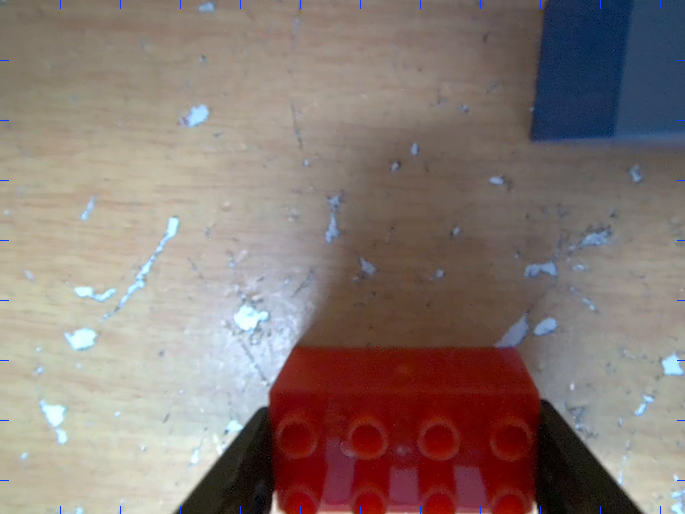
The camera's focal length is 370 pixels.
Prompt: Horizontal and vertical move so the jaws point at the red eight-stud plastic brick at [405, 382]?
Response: right by 3 mm, up by 19 mm

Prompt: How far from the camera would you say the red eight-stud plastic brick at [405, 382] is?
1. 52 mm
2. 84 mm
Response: 2

